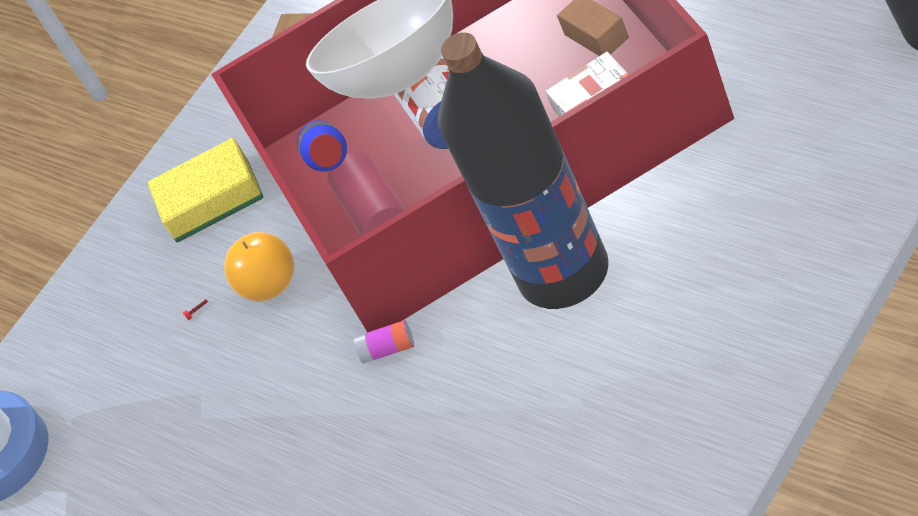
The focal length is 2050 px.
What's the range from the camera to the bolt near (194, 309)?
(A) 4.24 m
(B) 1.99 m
B
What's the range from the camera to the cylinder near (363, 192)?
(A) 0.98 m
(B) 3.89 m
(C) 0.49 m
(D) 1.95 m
D
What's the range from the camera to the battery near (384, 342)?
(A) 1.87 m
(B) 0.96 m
A
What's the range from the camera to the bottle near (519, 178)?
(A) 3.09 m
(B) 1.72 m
B
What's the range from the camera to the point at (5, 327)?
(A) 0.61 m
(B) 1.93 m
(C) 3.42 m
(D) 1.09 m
C
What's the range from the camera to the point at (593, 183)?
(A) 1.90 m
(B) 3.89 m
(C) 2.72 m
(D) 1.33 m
A
